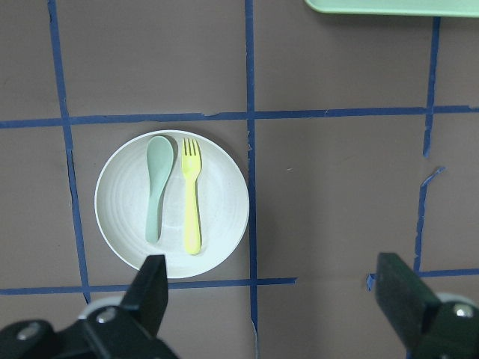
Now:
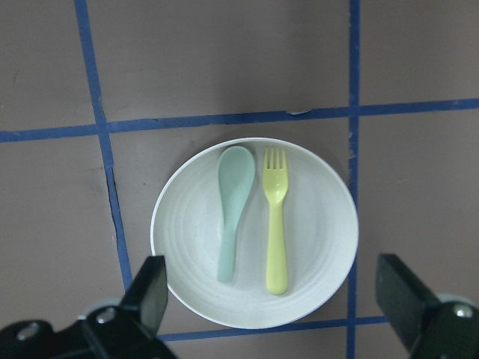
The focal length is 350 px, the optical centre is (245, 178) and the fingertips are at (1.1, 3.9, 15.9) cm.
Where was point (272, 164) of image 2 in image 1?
[188, 151]
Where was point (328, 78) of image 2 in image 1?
[232, 90]
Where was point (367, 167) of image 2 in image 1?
[262, 157]
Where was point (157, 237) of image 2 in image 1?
[100, 203]
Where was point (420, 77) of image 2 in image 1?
[299, 92]
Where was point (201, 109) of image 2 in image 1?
[138, 110]
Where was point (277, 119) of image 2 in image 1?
[194, 119]
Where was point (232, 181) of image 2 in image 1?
[158, 163]
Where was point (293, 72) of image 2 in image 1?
[206, 85]
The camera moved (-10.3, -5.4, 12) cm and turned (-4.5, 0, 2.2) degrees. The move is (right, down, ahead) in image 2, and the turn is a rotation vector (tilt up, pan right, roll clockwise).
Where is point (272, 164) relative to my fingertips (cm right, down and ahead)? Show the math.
Match in image 1: (188, 151)
Lens distortion: small
Corrected for the turn = (188, 151) rotated by (4.5, 0, -2.2) degrees = (186, 125)
Disparity in x = 186 - 272 = -86 px
Pixels from centre = 186 - 245 = -59 px
Depth = (focal length * move right - pixels from centre * move ahead) / disparity = (350 * (-10.3) - (-59) * 12) / (-86) = (-3605 - (-708)) / (-86) = -2897 / (-86) = 33.7 cm
Right of the camera = (x - centre x) * depth / focal length = (272 - 245) * 33.7 / 350 = 2.6 cm
Down from the camera = (y - centre y) * depth / focal length = (164 - 178) * 33.7 / 350 = -1.3 cm
From the fingertips = (right, down, depth) - fingertips = (2.6, -1.3, 33.7) - (1.1, 3.9, 15.9) = (1.5, -5.2, 17.8) cm
Is that point where the fingertips would close? no
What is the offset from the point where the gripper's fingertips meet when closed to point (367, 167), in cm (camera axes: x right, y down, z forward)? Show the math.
Match in image 1: (262, 157)
Lens distortion: small
Corrected for the turn = (262, 157) rotated by (4.5, 0, -2.2) degrees = (261, 129)
Disparity in x = 261 - 367 = -106 px
Pixels from centre = 261 - 245 = 16 px
Depth = (focal length * move right - pixels from centre * move ahead) / disparity = (350 * (-10.3) - 16 * 12) / (-106) = (-3605 - 192) / (-106) = -3797 / (-106) = 35.8 cm
Right of the camera = (x - centre x) * depth / focal length = (367 - 245) * 35.8 / 350 = 12.5 cm
Down from the camera = (y - centre y) * depth / focal length = (167 - 178) * 35.8 / 350 = -1.1 cm
From the fingertips = (right, down, depth) - fingertips = (12.5, -1.1, 35.8) - (1.1, 3.9, 15.9) = (11.4, -5.0, 19.9) cm
Is that point where the fingertips would close? no
